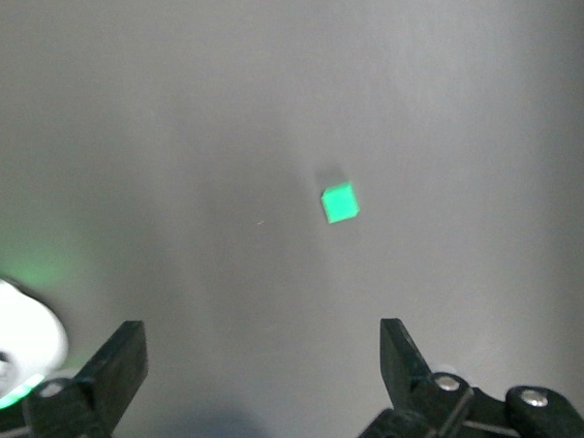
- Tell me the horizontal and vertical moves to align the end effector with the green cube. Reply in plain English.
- Go 7.2 centimeters right and 2.3 centimeters up.
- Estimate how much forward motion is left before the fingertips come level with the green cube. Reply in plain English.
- 33.1 centimeters along the approach axis.
